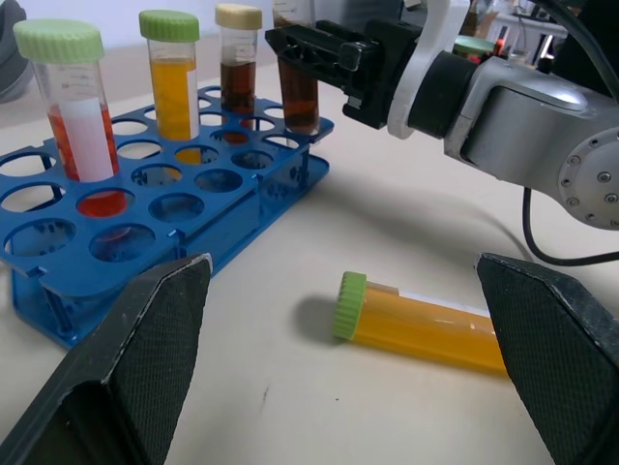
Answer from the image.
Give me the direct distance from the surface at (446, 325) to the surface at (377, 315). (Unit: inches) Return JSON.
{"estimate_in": 1.3}

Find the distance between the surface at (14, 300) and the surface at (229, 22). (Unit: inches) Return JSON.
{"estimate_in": 8.8}

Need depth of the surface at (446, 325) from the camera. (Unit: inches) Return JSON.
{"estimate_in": 7.4}

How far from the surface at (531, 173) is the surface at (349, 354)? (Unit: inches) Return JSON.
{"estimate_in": 5.5}

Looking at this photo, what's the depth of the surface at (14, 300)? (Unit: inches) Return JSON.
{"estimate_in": 7.6}

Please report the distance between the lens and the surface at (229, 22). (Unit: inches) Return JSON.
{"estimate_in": 10.8}

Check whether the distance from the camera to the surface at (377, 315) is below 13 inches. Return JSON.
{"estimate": true}

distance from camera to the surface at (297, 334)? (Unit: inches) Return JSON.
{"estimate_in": 8.0}

